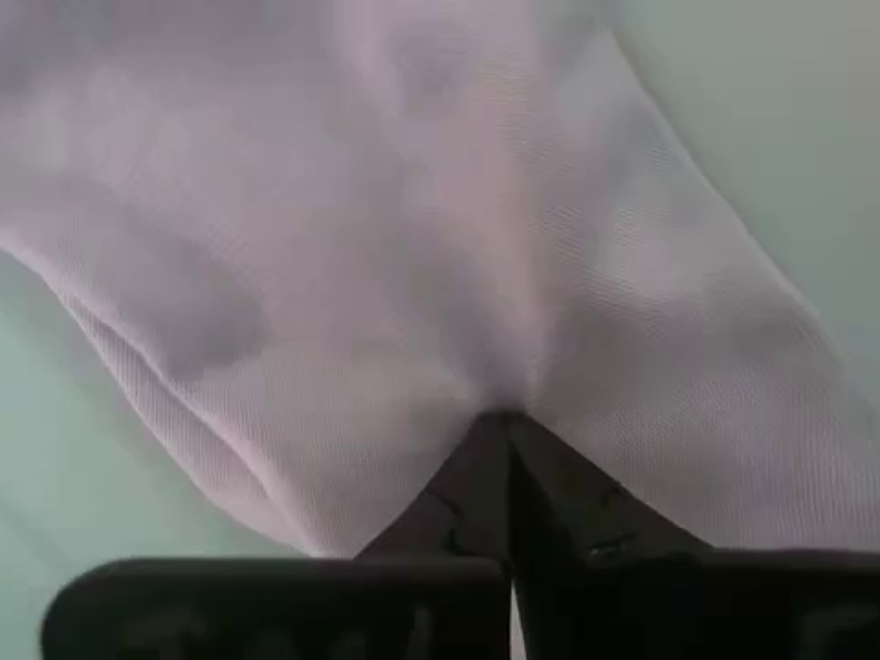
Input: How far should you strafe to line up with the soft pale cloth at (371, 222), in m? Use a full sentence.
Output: Seen from the wrist camera, the soft pale cloth at (371, 222) is offset from the fingertips by 0.022 metres to the left.
